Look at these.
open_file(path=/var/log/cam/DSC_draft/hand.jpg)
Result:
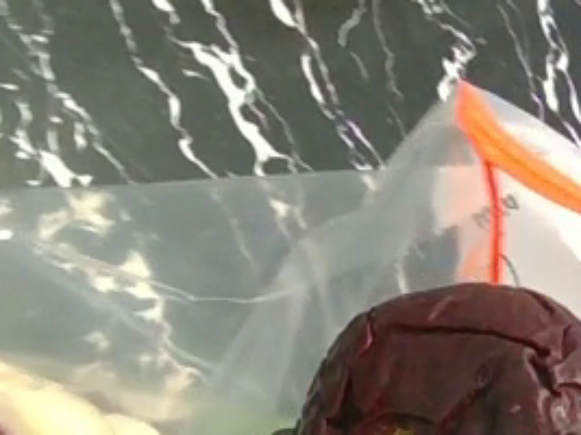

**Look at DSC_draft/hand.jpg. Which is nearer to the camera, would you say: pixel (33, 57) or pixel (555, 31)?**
Pixel (33, 57).

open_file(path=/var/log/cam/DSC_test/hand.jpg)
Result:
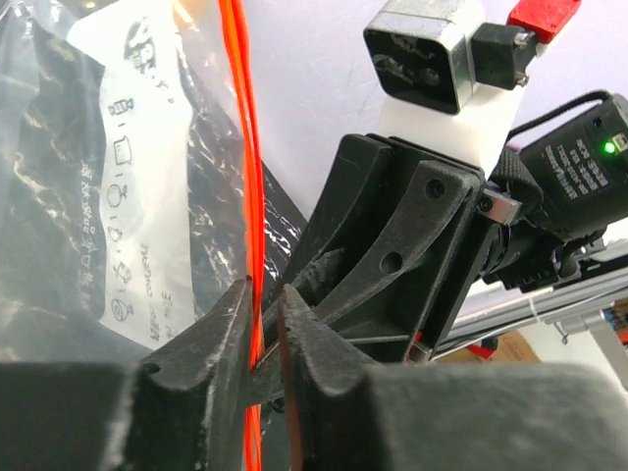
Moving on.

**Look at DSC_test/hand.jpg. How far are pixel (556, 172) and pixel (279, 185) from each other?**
Just about 22.0 inches.

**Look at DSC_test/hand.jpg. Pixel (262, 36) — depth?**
It's 27.0 inches away.

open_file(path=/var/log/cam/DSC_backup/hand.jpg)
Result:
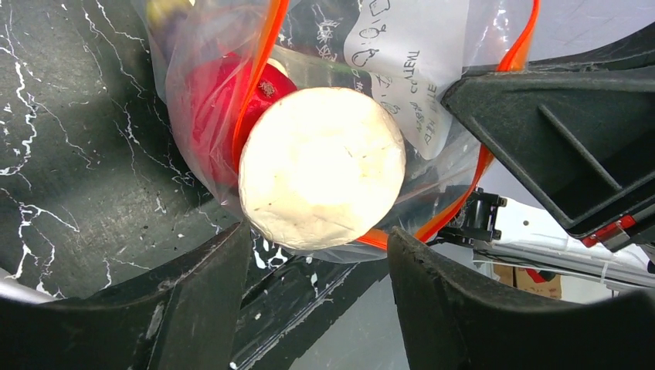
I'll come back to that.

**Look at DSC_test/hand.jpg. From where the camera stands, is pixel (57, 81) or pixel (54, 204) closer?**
Pixel (54, 204).

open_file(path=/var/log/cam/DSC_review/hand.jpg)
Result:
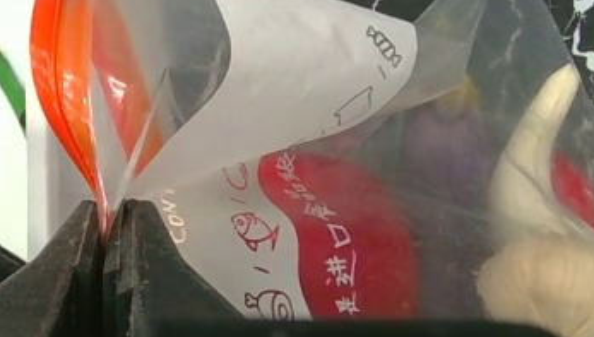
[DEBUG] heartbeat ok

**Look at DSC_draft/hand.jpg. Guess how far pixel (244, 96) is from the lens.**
Depth: 18.9 inches.

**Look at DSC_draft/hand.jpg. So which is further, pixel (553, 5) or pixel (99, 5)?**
Pixel (553, 5), I'd say.

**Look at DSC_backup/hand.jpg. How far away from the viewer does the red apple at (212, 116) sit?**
5.8 inches from the camera.

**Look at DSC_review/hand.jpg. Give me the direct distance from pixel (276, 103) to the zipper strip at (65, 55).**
Somewhere around 2.0 inches.

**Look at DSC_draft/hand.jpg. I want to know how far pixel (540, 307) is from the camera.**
The depth is 4.9 inches.

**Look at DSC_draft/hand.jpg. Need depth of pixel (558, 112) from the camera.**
Its depth is about 25.2 inches.

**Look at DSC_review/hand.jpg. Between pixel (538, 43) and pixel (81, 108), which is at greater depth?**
That would be pixel (538, 43).

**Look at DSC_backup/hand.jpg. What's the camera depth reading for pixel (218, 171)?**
Somewhere near 6.2 inches.

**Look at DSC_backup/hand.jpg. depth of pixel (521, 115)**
Close to 4.9 inches.

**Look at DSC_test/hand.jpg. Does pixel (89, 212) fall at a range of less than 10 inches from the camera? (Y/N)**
N

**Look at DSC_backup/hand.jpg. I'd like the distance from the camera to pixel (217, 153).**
The camera is 6.0 inches from pixel (217, 153).

